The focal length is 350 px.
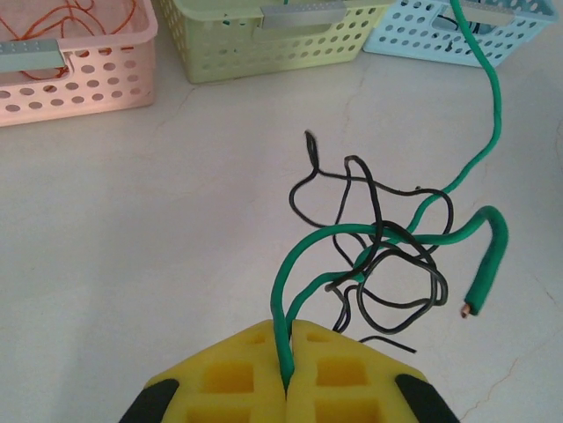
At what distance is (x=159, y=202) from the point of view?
27.6 centimetres

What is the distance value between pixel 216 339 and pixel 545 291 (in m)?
0.31

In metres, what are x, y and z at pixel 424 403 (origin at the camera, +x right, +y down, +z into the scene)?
(0.024, 0.032, 0.057)

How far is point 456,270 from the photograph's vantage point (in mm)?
311

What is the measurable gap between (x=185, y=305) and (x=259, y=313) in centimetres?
5.4

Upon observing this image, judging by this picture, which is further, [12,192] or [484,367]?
[484,367]

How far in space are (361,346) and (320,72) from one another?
0.35 m

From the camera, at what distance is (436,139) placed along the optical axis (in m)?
0.37

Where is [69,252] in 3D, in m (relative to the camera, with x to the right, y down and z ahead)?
(-0.153, 0.030, 0.246)

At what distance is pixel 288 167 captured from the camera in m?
0.32

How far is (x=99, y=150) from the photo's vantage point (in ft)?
0.93

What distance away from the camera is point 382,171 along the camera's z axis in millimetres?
339

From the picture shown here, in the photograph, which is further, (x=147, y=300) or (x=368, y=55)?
(x=368, y=55)

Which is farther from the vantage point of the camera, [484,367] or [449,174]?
[449,174]

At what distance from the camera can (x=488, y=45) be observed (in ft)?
1.34

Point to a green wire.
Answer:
(280, 300)

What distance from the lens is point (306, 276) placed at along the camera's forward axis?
278mm

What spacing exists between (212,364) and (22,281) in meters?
0.23
